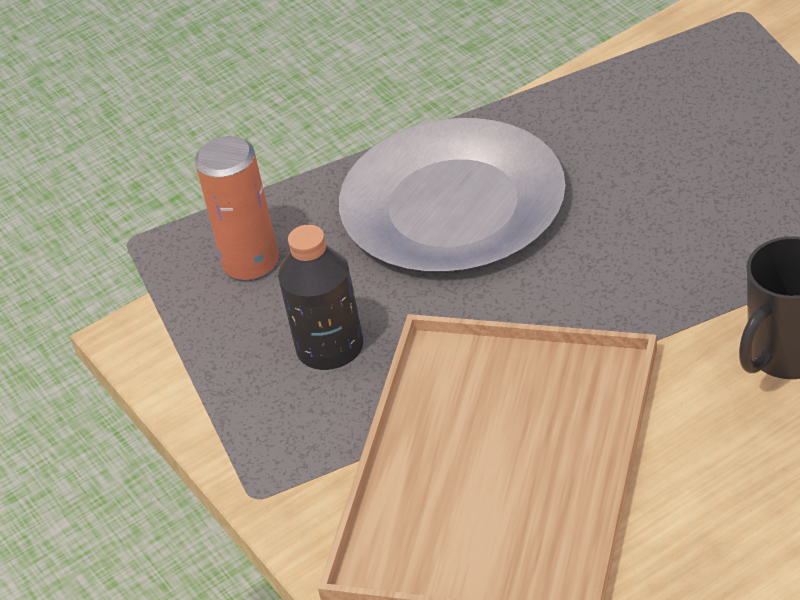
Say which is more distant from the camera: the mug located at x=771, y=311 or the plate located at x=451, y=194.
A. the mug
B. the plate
B
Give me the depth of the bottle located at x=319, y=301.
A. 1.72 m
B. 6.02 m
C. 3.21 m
A
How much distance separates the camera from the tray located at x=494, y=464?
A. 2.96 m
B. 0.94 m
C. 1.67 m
C
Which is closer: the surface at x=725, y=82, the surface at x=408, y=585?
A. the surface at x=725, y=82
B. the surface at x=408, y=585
B
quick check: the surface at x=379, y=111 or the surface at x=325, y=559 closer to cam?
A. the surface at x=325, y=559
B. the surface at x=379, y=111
A
